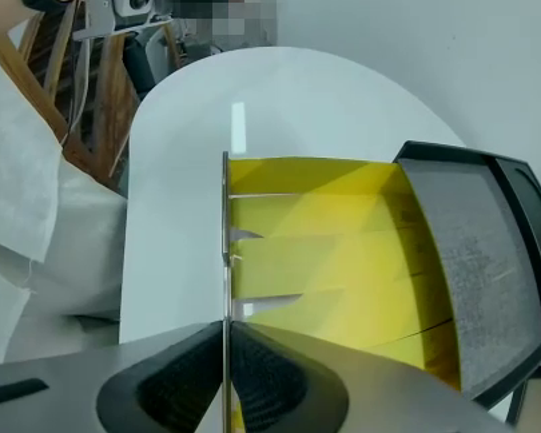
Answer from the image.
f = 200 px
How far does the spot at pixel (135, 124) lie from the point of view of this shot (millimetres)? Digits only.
270
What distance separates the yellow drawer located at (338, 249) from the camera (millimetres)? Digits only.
161
